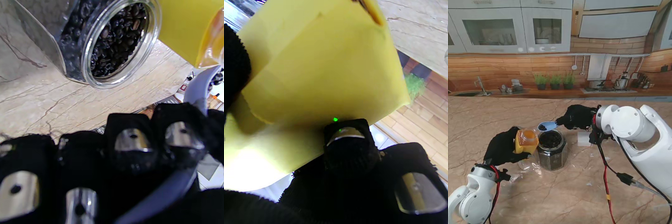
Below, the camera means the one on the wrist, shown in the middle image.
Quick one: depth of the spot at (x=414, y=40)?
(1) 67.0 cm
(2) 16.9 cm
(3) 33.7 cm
3
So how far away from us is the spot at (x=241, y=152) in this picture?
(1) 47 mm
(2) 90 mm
2
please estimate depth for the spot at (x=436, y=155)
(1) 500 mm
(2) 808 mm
1
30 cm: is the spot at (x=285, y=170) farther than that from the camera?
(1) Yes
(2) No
2
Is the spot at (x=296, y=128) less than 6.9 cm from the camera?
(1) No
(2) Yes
1
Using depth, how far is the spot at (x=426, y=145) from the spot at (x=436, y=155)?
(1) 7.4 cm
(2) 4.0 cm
2
